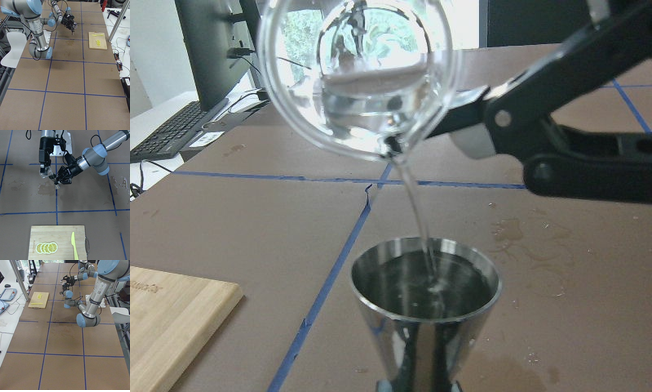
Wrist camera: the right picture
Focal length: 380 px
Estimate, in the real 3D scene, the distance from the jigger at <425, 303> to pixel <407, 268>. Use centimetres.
1.4 centimetres.

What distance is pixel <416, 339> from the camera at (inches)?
4.2 inches.

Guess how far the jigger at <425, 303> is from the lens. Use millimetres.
137 millimetres.

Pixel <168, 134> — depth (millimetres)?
1101 millimetres.

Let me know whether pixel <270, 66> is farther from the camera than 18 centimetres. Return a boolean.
False

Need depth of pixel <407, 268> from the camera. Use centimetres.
14.0 centimetres.

